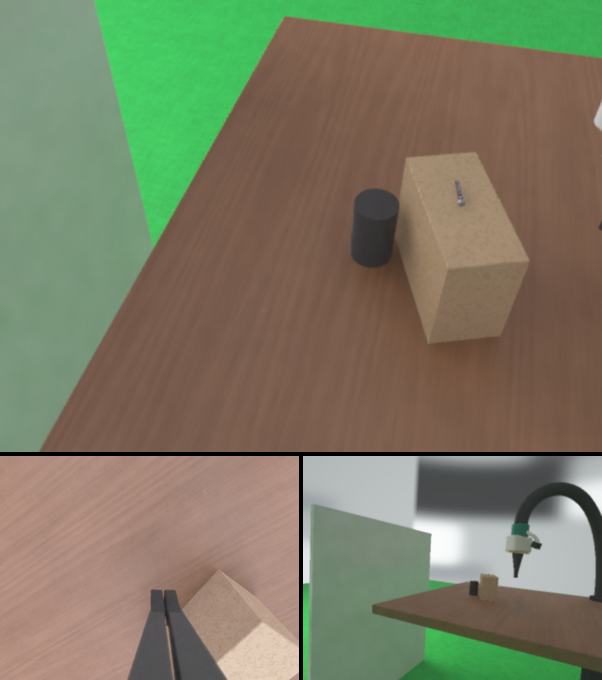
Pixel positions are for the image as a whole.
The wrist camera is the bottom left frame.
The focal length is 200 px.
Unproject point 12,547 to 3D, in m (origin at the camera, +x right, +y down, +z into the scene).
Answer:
(-0.150, -0.022, 0.224)

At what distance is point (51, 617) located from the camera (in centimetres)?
25.9

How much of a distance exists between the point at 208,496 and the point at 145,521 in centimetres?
6.8

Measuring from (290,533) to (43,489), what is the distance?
0.855 ft

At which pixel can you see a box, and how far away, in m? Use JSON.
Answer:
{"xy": [241, 632], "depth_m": 0.156}

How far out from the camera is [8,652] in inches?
11.01

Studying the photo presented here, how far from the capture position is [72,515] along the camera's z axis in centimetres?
21.1

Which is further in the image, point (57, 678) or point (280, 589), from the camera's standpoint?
point (57, 678)

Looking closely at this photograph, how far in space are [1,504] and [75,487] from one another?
3.08 inches

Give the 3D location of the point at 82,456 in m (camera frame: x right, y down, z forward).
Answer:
(-0.063, -0.104, 0.191)

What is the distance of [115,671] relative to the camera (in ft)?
0.968

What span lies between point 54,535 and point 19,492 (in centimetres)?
5.1

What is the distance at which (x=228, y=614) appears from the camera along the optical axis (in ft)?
0.588

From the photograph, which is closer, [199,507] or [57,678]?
[199,507]

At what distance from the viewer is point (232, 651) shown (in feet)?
0.511

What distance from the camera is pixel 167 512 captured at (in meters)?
0.211

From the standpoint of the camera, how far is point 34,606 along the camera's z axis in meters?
0.252

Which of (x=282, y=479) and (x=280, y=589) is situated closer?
(x=282, y=479)
